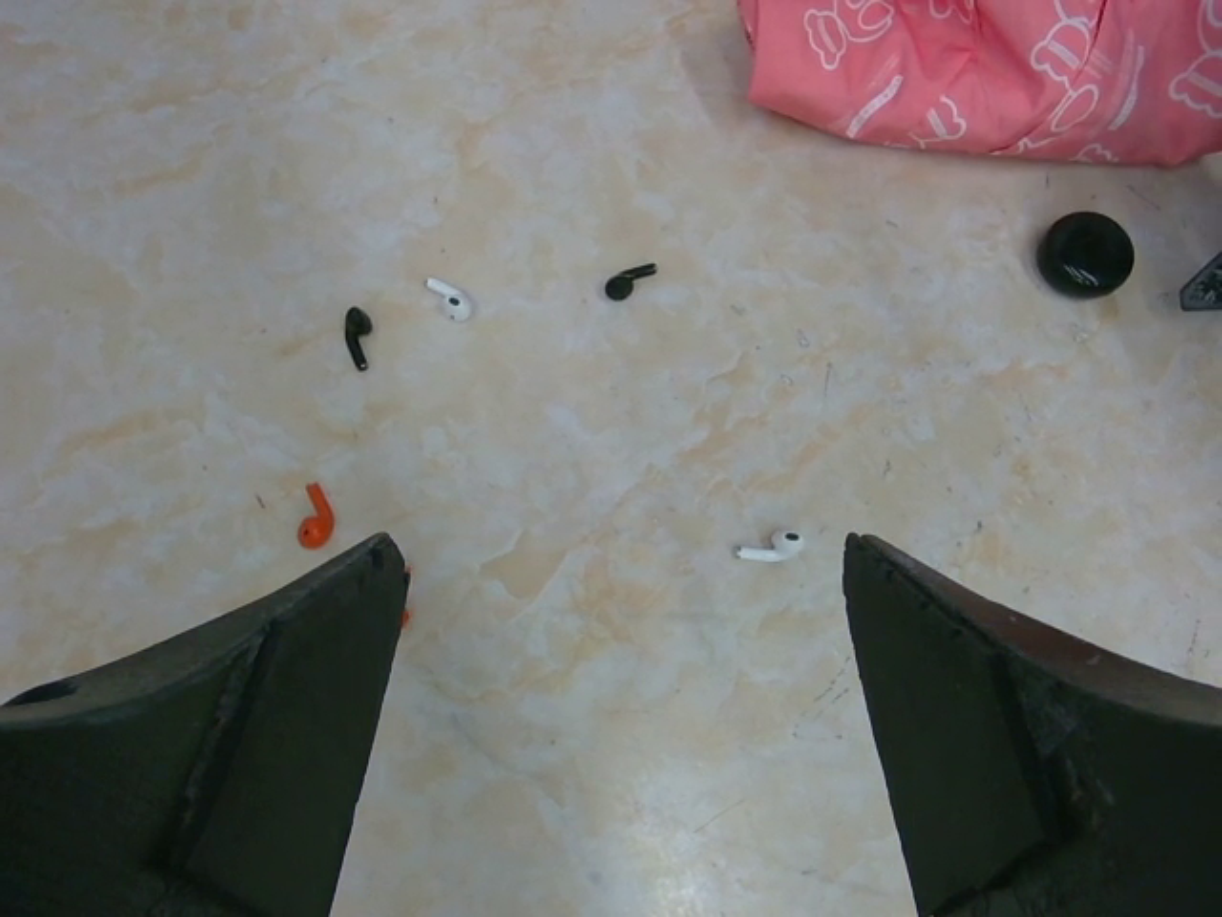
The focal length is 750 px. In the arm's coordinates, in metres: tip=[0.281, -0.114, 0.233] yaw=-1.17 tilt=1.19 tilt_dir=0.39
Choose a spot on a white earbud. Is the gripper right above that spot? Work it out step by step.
White earbud: pixel (787, 543)
Where the gripper would land: (622, 642)
Error right in the image: about 0.080 m
Error up in the image: about 0.047 m
Image right, in the arm's axes = (cos(yaw), sin(yaw)) = (cos(-1.17), sin(-1.17)) = (0.390, -0.921)
Image up, in the arm's axes = (-sin(yaw), cos(yaw)) = (0.921, 0.390)
Move = error right * image right + error up * image up = 0.080 * (0.390, -0.921) + 0.047 * (0.921, 0.390) = (0.074, -0.055) m
Goal = tip + move = (0.281, -0.114) + (0.074, -0.055) = (0.355, -0.169) m
Length of the move = sqrt(0.074^2 + (-0.055)^2) = 0.092 m
Lined up (within 0.02 m)? 0.092 >= 0.02, so no
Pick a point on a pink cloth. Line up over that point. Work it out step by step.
Pink cloth: pixel (1089, 81)
Where the gripper would land: (622, 642)
Error right in the image: about 0.237 m
Error up in the image: about 0.273 m
Image right, in the arm's axes = (cos(yaw), sin(yaw)) = (cos(-1.17), sin(-1.17)) = (0.390, -0.921)
Image up, in the arm's axes = (-sin(yaw), cos(yaw)) = (0.921, 0.390)
Move = error right * image right + error up * image up = 0.237 * (0.390, -0.921) + 0.273 * (0.921, 0.390) = (0.344, -0.112) m
Goal = tip + move = (0.281, -0.114) + (0.344, -0.112) = (0.625, -0.226) m
Length of the move = sqrt(0.344^2 + (-0.112)^2) = 0.362 m
Already lined up (within 0.02 m)? 0.362 >= 0.02, so no
